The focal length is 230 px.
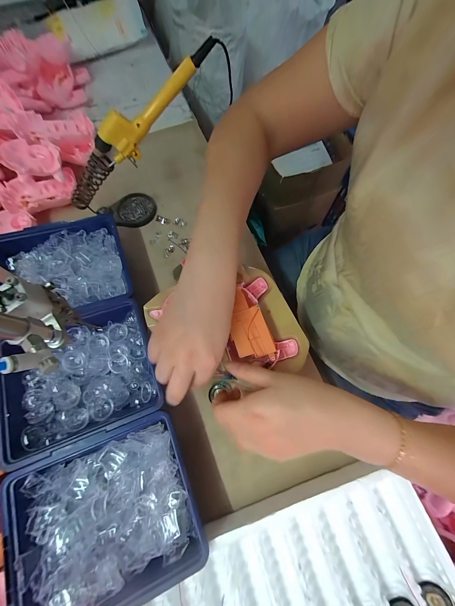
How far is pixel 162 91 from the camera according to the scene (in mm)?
266

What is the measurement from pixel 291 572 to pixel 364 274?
13.44 inches

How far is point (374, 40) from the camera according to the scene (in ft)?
0.584

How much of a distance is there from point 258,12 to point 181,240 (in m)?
0.658

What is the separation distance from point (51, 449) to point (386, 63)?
0.457 meters

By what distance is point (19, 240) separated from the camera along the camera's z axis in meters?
0.311

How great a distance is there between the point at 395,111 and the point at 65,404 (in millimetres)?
438

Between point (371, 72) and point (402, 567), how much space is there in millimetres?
463

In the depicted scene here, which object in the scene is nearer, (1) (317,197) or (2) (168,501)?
(2) (168,501)

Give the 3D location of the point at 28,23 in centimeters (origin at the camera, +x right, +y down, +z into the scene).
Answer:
(-40.1, -56.4, 46.1)

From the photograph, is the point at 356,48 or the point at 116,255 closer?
the point at 356,48

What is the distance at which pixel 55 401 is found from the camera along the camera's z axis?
265 mm

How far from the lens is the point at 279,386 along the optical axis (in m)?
0.216

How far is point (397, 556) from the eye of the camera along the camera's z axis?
0.772ft

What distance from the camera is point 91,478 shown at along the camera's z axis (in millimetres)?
243

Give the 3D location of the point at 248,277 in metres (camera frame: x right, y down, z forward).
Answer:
(0.029, -0.035, 0.317)

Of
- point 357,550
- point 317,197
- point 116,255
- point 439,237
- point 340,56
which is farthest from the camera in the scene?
point 317,197

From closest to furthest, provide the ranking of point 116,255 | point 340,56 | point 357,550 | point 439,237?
point 439,237, point 340,56, point 357,550, point 116,255

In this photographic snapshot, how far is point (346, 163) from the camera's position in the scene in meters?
0.674

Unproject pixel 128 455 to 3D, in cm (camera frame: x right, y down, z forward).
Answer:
(-10.9, 16.8, 25.2)

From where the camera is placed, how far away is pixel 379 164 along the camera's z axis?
21.3cm

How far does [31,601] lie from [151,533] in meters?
0.104
